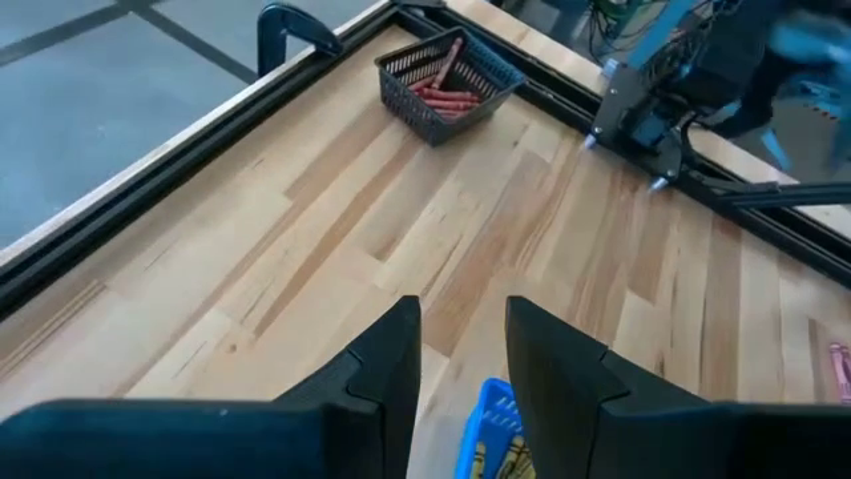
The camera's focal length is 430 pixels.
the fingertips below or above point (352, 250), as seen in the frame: below
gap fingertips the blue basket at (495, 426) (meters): 0.254
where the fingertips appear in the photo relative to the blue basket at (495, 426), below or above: above
